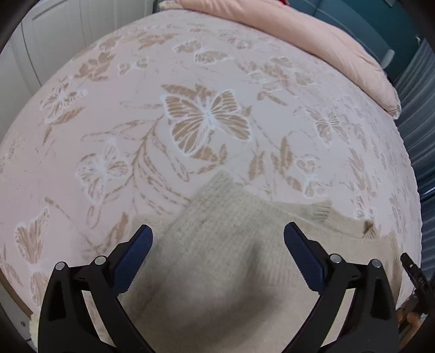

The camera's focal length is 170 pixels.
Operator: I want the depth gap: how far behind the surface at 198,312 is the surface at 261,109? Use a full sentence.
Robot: With the surface at 198,312 set to zero depth, the surface at 261,109 sits at 0.147 m.
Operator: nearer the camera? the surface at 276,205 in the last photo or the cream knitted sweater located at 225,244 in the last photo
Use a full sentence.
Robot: Looking at the surface at 276,205 in the last photo and the cream knitted sweater located at 225,244 in the last photo, what sits nearer the lens is the cream knitted sweater located at 225,244 in the last photo.
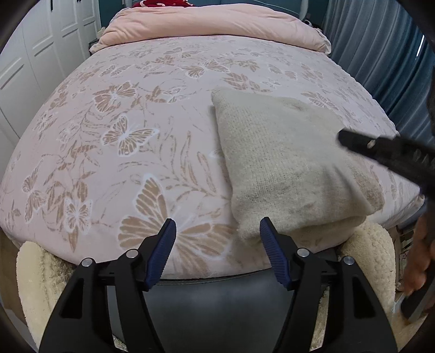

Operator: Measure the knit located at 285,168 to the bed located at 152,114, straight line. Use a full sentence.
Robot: Going straight from the knit located at 285,168 to the bed located at 152,114 covers 0.269 m.
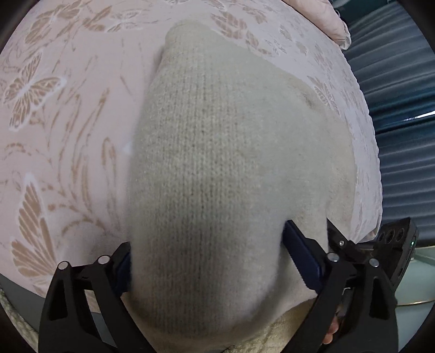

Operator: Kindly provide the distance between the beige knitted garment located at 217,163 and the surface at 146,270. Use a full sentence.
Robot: The surface at 146,270 lies at a distance from the beige knitted garment located at 217,163 of about 0.069 m.
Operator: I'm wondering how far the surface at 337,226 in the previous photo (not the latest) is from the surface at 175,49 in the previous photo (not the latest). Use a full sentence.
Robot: A string stretched from the surface at 175,49 in the previous photo (not the latest) to the surface at 337,226 in the previous photo (not the latest) would measure 0.773 m.
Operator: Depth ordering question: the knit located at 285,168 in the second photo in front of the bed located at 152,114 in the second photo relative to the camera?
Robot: yep
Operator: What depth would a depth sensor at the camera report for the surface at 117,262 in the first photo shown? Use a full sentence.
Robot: From the lens, the surface at 117,262 in the first photo shown is about 0.065 m away.
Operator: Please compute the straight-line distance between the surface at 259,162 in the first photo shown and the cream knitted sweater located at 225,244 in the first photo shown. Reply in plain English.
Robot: Straight-line distance, the surface at 259,162 in the first photo shown to the cream knitted sweater located at 225,244 in the first photo shown: 0.114 m.
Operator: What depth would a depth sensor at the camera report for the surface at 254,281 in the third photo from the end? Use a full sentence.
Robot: The depth of the surface at 254,281 in the third photo from the end is 0.128 m.
